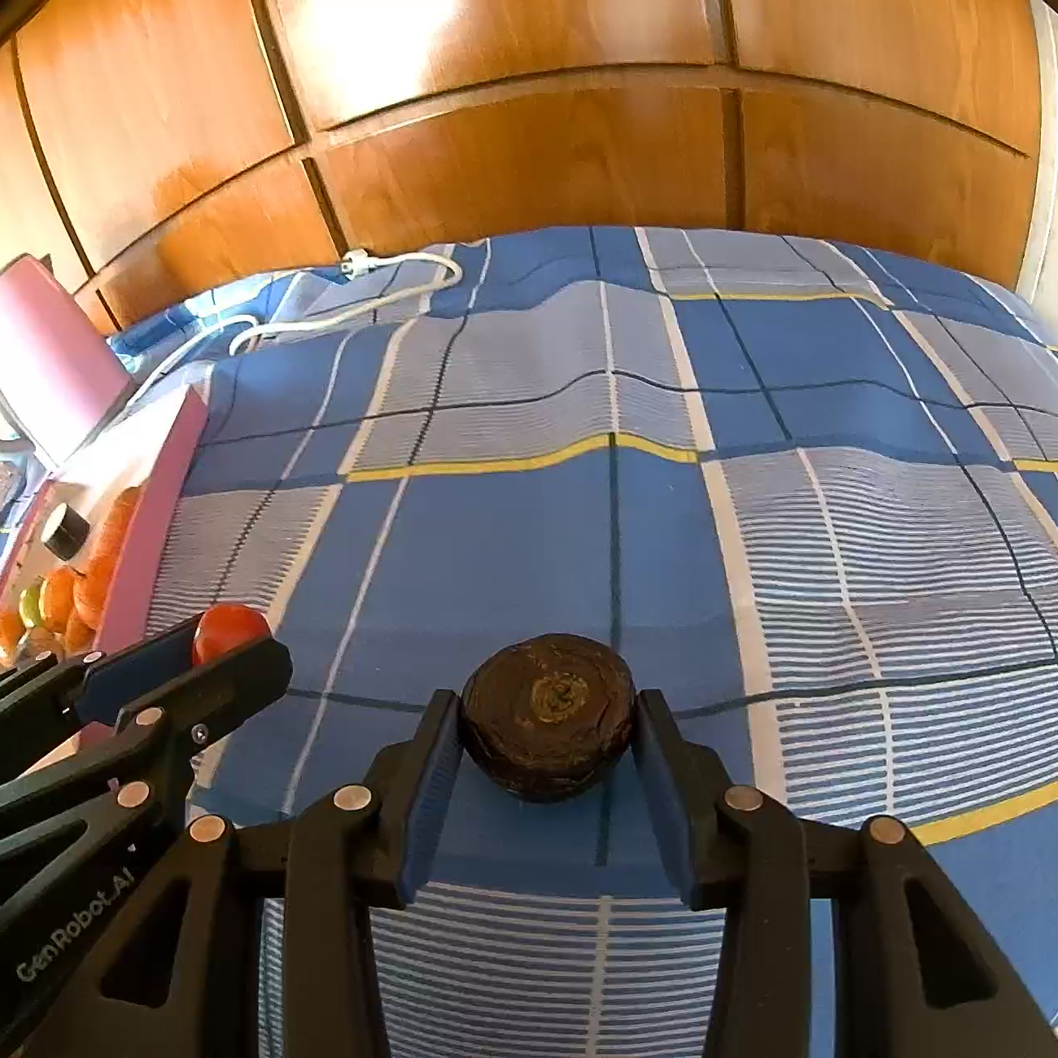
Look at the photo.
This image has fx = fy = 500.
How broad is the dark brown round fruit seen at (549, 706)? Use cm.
Around 4.1 centimeters.
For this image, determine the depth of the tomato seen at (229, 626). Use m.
Around 0.121 meters.
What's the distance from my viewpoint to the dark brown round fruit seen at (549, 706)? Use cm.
Around 10.9 centimeters.
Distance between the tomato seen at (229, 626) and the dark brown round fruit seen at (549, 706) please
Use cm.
Around 9.2 centimeters.
